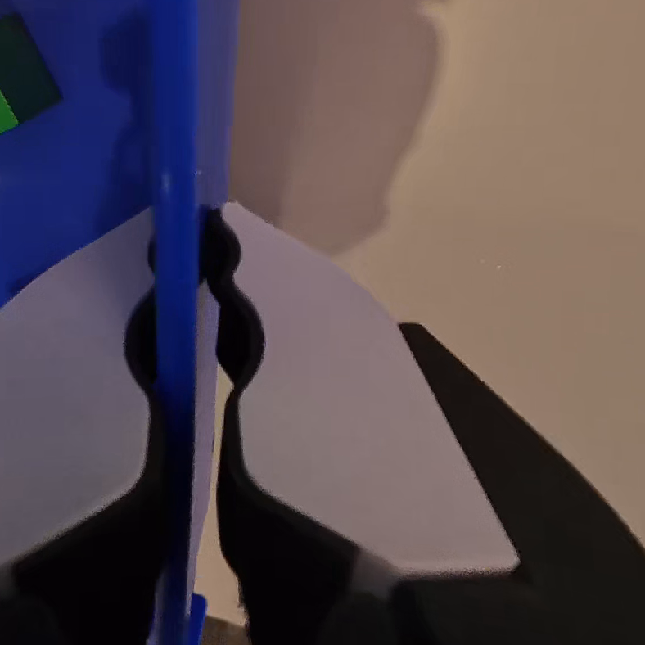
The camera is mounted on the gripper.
Query: Less than 4 cm between the lens and the surface at 97,480? Format: JSON
Result: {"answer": false}
Query: What's the z-distance of the surface at 332,368 from the camera, in cm? Format: JSON
Result: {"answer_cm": 9.1}
Query: From where this photo was taken, how far away is the surface at 247,243, in cm? Format: JSON
Result: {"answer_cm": 11.3}
Query: Distance from camera: which is greater, the surface at 36,227 or the surface at 217,298? Format: JSON
Result: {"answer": "surface at 36,227"}
Query: Estimate how far from the lens the surface at 471,458 is. Give it in cm. Format: JSON
Result: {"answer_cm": 8.2}
